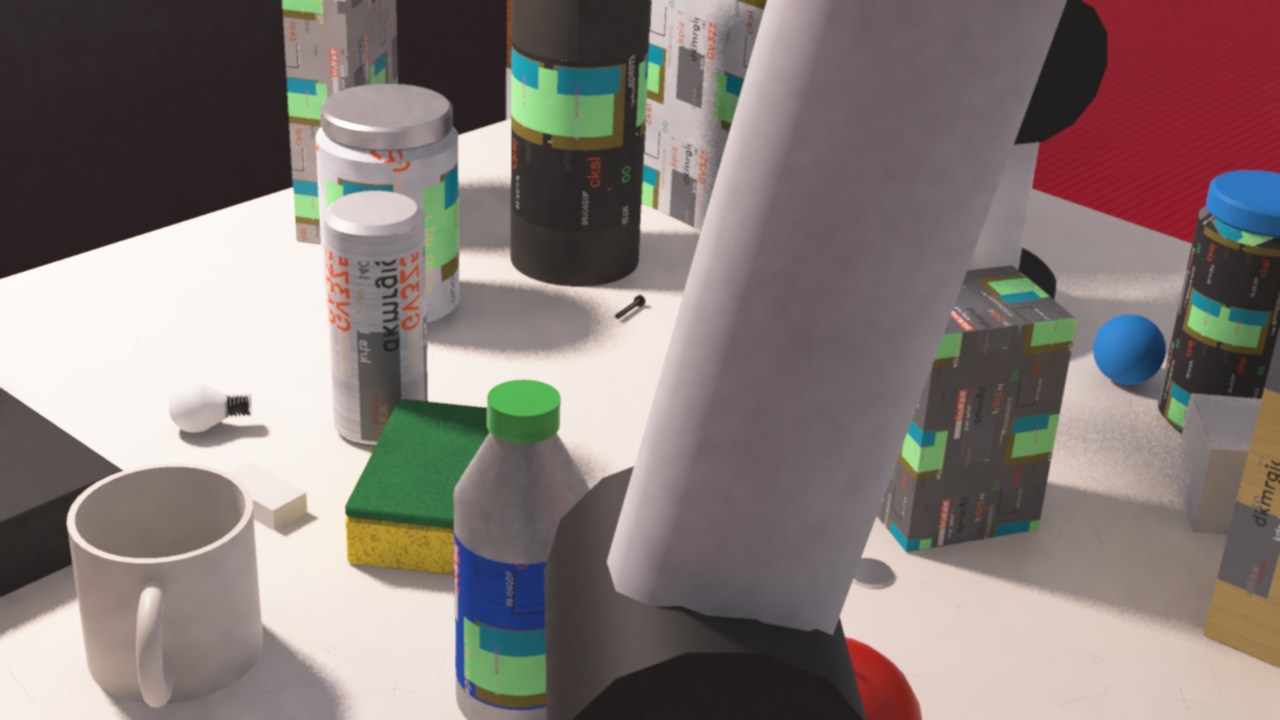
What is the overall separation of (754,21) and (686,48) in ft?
0.230

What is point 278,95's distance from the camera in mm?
1519

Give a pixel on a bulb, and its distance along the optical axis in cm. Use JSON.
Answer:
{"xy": [205, 406], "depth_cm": 94.2}

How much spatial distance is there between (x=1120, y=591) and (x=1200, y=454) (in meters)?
0.098

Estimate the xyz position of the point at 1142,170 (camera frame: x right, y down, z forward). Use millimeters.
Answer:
(990, -373, 3389)

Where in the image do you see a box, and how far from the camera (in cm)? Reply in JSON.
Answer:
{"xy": [984, 417], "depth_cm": 85.7}

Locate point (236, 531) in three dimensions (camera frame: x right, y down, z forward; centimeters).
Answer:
(-17.4, 7.4, 74.3)

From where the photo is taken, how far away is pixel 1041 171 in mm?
3361

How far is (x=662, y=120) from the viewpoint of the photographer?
3.998 ft

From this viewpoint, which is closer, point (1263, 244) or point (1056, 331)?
point (1056, 331)

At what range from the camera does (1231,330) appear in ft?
3.123

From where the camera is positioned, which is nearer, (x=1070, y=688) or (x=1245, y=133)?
(x=1070, y=688)

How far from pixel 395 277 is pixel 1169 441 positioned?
0.453 metres

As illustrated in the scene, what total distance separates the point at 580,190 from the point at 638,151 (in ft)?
0.158

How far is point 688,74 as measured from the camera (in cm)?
118.5

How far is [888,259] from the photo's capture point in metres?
0.439

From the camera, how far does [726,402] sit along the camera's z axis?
467 mm

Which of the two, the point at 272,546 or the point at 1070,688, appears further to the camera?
the point at 272,546

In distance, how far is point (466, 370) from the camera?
1.032 m
